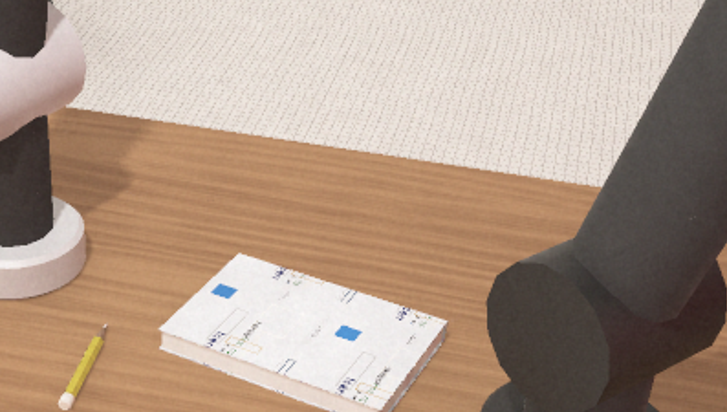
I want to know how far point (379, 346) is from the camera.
Roughly 94.2 cm from the viewpoint.

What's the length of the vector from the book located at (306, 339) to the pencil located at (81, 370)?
The distance is about 15.9 cm.

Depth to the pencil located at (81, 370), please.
It's about 90.4 cm away.

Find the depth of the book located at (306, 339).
About 94.2 cm from the camera.

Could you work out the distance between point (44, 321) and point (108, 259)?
Best guess: 9.5 cm.

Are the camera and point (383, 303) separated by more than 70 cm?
Yes

